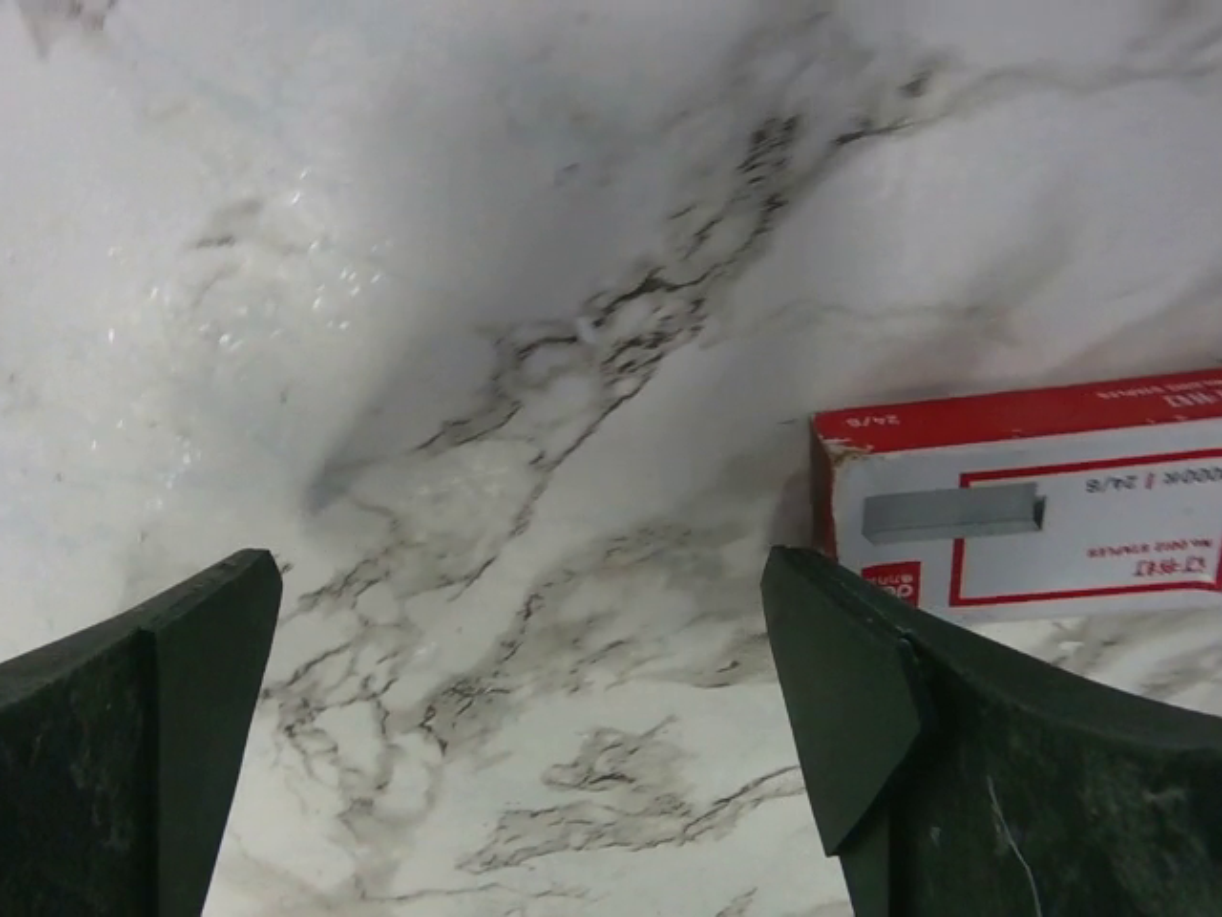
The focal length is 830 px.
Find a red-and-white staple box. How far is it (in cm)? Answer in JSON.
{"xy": [1062, 488], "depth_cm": 12.9}
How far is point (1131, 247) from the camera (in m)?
0.124
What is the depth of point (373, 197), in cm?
13.0
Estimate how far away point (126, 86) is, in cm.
12.5
